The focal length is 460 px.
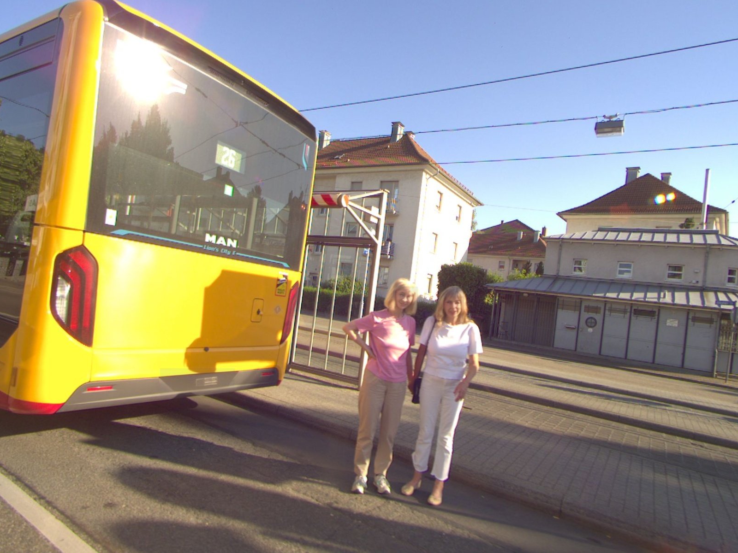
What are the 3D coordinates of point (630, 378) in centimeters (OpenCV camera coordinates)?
(851, 320, 1470)

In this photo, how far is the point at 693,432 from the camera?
6.80 m

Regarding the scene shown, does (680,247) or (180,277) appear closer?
(180,277)

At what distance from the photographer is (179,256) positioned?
362 cm

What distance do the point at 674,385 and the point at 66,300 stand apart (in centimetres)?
1652

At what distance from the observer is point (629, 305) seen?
65.0ft

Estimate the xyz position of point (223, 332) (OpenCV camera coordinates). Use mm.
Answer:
(-1299, 478, 4060)

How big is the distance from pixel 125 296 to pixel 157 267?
31 cm

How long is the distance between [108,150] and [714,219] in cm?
3968

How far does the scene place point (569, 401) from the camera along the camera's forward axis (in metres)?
7.94

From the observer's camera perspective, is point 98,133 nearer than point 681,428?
Yes

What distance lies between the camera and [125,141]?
319 cm

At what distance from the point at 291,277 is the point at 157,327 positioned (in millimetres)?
1542

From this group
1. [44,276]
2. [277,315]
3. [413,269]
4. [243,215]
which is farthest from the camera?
[413,269]

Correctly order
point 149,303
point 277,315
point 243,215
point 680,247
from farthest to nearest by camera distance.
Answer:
point 680,247
point 277,315
point 243,215
point 149,303

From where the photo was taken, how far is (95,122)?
3.12 meters

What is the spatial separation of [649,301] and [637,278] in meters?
2.55

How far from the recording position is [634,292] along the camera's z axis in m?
20.3

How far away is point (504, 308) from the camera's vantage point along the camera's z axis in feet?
80.3

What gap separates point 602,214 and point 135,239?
3918cm

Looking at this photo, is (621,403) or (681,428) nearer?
(681,428)

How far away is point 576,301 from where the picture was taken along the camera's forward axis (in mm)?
20962

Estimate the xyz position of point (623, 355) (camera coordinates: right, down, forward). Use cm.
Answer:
(1110, 332, 1974)
